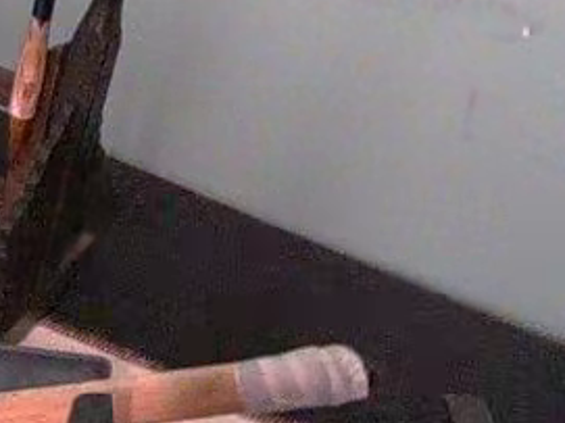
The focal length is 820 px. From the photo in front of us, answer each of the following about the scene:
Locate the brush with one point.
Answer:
(126, 403)

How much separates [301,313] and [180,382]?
0.666ft

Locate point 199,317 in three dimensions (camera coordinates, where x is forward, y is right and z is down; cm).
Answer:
(39.1, -4.0, 5.0)

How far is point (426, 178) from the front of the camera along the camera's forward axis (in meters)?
0.458

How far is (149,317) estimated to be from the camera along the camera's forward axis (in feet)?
1.244

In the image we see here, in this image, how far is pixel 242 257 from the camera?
444 millimetres

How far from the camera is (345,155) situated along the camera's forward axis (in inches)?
18.20

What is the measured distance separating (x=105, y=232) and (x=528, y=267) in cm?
23.4

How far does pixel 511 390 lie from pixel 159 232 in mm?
197

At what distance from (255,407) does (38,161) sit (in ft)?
0.412

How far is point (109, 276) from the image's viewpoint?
39.5 centimetres

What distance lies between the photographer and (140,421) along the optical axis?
8.54 inches

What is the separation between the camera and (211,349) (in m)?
0.375

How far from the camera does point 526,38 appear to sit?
412mm

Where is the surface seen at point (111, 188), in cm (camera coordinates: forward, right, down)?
(45.9, -9.7, -1.3)
